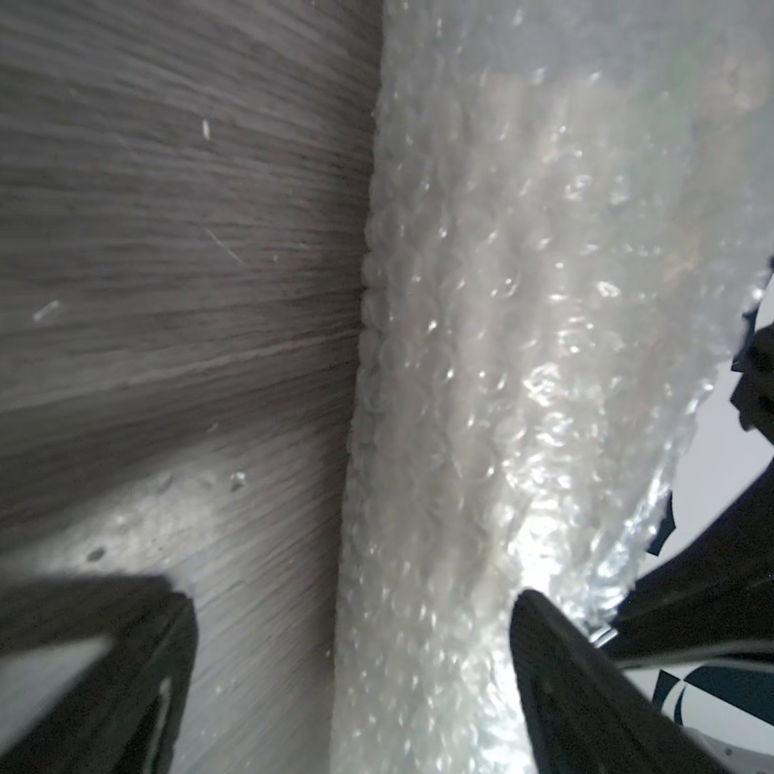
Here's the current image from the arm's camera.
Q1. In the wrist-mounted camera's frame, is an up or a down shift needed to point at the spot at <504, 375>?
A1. Up

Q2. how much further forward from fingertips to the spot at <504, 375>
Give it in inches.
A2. 0.7in

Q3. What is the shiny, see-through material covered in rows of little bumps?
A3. It is bubble wrap.

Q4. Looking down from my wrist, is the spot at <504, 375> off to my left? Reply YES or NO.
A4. NO

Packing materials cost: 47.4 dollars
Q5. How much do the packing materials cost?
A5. 47.4 dollars

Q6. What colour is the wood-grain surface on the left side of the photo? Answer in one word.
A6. Grey

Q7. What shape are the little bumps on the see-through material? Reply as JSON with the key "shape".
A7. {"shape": "round"}

